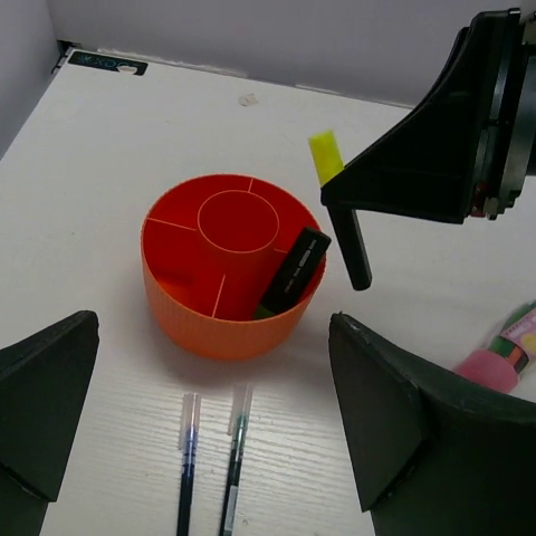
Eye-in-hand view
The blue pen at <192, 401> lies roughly 23.8 centimeters from the fingertips.
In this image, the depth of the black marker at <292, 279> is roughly 33.8 centimeters.
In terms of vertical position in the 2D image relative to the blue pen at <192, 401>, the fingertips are further up.
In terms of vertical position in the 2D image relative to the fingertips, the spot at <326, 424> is further down.
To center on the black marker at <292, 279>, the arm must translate right.
